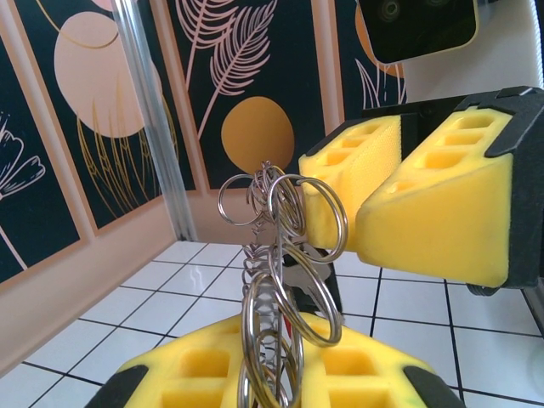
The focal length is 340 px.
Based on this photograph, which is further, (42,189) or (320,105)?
(320,105)

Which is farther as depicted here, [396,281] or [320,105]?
[320,105]

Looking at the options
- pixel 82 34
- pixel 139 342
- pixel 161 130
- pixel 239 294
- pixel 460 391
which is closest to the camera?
pixel 460 391

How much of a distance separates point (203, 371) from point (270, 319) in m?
0.019

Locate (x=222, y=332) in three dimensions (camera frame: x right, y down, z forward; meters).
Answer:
(-0.011, 0.030, 0.079)

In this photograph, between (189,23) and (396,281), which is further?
(189,23)

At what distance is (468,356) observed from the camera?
39.7cm

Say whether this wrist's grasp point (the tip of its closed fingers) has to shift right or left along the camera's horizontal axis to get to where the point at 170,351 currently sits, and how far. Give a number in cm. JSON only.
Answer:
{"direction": "left", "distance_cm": 2.2}

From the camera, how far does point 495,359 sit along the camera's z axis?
0.387 meters

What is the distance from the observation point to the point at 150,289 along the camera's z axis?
0.653 metres

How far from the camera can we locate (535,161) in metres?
0.088

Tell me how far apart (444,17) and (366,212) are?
0.094 m

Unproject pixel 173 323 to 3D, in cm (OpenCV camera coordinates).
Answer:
(-15.7, 19.1, 54.3)

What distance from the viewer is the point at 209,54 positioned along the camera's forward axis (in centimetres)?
71.7

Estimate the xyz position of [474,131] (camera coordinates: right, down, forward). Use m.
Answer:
(0.059, -0.022, 0.096)

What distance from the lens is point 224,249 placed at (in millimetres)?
762

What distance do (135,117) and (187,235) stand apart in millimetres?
329

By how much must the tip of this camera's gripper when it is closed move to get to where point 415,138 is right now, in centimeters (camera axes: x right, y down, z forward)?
(5.7, -6.2, 4.2)

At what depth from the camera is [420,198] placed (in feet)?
0.259

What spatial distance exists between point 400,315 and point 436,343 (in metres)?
0.064

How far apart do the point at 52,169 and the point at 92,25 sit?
12.15 inches

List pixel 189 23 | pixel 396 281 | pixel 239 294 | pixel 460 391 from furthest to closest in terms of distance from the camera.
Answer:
pixel 189 23
pixel 239 294
pixel 396 281
pixel 460 391

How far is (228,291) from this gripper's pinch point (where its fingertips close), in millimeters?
531

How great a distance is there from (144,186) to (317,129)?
1.408 ft

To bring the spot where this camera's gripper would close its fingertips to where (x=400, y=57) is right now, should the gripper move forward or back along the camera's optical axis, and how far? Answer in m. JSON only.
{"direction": "forward", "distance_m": 0.049}

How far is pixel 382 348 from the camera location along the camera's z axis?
71 mm

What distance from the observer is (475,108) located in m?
0.111
